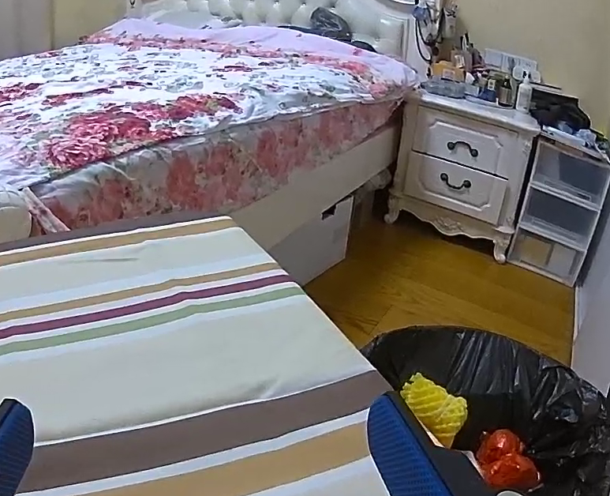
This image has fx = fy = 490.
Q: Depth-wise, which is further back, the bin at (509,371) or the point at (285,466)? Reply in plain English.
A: The bin at (509,371), I'd say.
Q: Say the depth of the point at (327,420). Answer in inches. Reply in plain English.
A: Depth: 10.8 inches.
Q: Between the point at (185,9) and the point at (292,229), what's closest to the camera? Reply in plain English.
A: It looks like the point at (292,229) is nearer.
